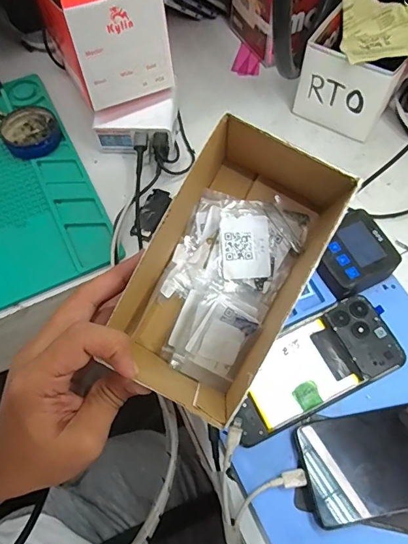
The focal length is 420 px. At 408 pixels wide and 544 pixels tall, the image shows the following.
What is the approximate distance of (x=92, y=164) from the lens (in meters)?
0.490

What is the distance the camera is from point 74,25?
0.389 metres

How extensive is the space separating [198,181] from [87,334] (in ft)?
0.439

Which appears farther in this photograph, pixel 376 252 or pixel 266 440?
pixel 376 252

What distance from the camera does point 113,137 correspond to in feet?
1.554

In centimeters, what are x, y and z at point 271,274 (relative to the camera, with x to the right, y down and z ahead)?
(5.5, 0.2, 34.3)

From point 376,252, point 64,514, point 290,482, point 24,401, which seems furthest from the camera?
point 64,514

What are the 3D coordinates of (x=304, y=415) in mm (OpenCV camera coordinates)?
(84, 120, 348)

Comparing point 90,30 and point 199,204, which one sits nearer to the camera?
point 199,204

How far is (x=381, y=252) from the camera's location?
1.290 feet

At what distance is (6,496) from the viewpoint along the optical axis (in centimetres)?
27.5

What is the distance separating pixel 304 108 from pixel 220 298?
0.990 feet

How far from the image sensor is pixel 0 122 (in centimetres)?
49.2

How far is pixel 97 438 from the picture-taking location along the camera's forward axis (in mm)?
267

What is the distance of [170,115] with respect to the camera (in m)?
0.474

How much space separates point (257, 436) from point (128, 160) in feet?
1.078

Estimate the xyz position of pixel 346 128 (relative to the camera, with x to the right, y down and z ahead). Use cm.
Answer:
(16.7, -16.8, 49.8)

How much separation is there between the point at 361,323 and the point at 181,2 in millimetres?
485

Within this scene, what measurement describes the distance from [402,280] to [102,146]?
0.357 m

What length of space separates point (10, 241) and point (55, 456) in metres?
0.252

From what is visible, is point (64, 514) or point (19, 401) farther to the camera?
point (64, 514)

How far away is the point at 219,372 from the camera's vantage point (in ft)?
1.095

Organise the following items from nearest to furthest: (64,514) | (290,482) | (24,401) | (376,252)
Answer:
(24,401) → (290,482) → (376,252) → (64,514)
